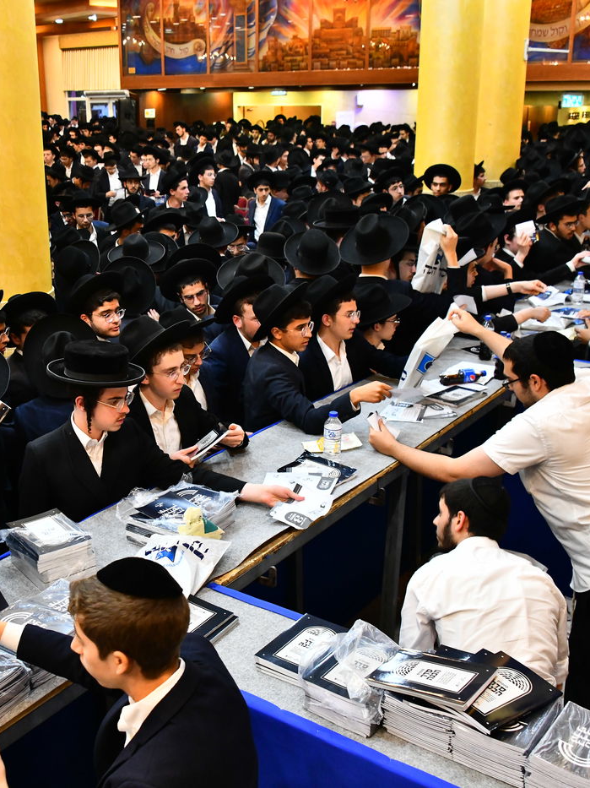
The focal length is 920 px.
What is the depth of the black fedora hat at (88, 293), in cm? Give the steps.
Edge pixels: (66, 306), (122, 277)
True size: about 30.0 cm
Apparent size = sqrt((122 - 66)^2 + (306 - 277)^2) = 63 px
Distance from the camera = focal length * true size / apparent size = 920 * 30.0 / 63 = 438.1 cm
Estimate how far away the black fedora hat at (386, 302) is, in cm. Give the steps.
Edge pixels: (355, 300), (411, 300)
True size: about 26.4 cm
Apparent size = 411 - 355 = 56 px
Distance from the camera = focal length * true size / apparent size = 920 * 26.4 / 56 = 433.7 cm
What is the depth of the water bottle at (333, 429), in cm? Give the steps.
Edge pixels: (332, 410), (332, 454)
True size: about 15.4 cm
Apparent size = 454 - 410 = 44 px
Distance from the camera = focal length * true size / apparent size = 920 * 15.4 / 44 = 322.0 cm
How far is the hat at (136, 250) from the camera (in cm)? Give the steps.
Edge pixels: (108, 251), (165, 256)
True size: about 32.5 cm
Apparent size = sqrt((165 - 108)^2 + (256 - 251)^2) = 57 px
Distance from the camera = focal length * true size / apparent size = 920 * 32.5 / 57 = 524.6 cm
